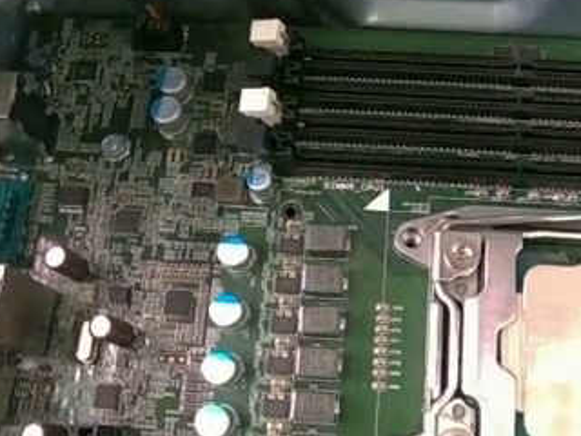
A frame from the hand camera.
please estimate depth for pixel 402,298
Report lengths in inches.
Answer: 7.1 inches
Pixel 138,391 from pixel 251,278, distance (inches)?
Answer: 1.5 inches
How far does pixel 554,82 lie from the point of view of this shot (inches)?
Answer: 7.5 inches
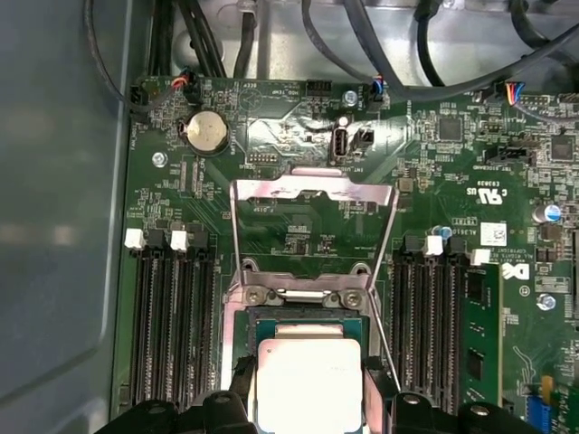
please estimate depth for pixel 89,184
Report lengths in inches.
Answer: 5.9 inches
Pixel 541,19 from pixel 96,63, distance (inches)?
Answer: 9.2 inches
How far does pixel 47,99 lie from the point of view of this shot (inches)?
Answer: 4.8 inches
